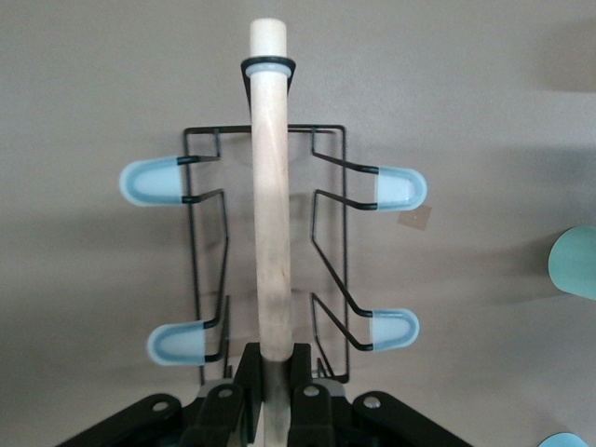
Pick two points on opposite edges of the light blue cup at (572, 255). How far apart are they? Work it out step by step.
Actual size: about 6.6 cm
Endpoints: (572, 228), (572, 293)
Apparent size = 293 - 228 = 65 px
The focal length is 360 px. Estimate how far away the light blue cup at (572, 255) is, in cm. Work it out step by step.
Depth = focal length * actual size / apparent size = 360 * 6.6 / 65 = 36.6 cm
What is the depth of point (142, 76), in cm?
28.5
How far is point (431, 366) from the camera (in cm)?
37.4
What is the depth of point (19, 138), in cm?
27.8
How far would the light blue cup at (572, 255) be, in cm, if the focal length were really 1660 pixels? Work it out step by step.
Depth = focal length * actual size / apparent size = 1660 * 6.6 / 65 = 168.6 cm
